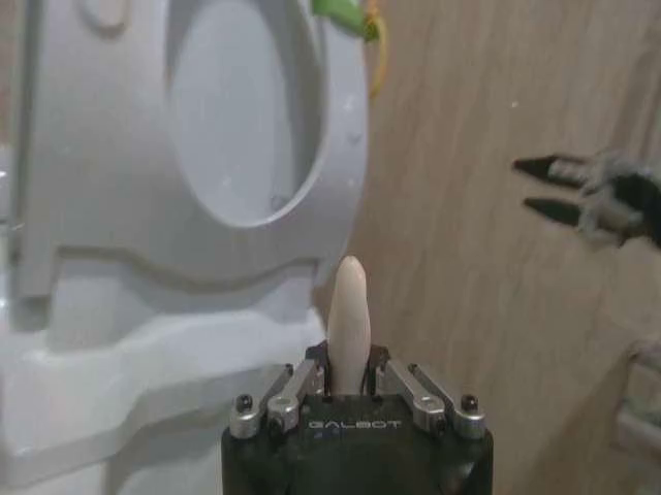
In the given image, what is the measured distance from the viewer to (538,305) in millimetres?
586

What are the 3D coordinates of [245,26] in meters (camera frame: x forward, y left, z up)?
(0.410, 0.106, 0.203)

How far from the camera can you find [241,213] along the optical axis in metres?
0.432

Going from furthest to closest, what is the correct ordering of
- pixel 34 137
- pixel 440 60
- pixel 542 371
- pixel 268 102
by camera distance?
pixel 440 60, pixel 542 371, pixel 268 102, pixel 34 137

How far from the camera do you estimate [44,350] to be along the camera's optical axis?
31.6 cm

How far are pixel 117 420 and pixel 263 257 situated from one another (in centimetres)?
20.2

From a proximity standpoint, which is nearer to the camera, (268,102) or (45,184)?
(45,184)

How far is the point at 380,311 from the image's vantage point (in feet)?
2.589

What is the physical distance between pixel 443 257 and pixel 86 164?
2.016 feet

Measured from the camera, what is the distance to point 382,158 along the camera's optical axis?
0.807m

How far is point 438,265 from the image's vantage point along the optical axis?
70.8 centimetres

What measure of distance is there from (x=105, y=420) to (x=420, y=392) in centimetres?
31.4

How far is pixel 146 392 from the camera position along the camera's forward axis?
34.7cm

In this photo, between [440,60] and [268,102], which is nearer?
[268,102]

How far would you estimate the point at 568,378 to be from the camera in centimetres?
55.3

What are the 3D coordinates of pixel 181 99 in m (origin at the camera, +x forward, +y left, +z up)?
(0.392, 0.177, 0.130)

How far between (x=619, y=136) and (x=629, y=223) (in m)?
0.309

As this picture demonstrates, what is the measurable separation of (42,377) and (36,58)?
0.686ft

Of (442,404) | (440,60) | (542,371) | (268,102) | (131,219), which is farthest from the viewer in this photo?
(440,60)

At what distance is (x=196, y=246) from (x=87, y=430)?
15.9cm

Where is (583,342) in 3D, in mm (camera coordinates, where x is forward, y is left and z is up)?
(543, -413, -119)

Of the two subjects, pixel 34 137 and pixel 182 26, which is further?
pixel 182 26

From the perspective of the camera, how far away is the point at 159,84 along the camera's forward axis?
0.289m
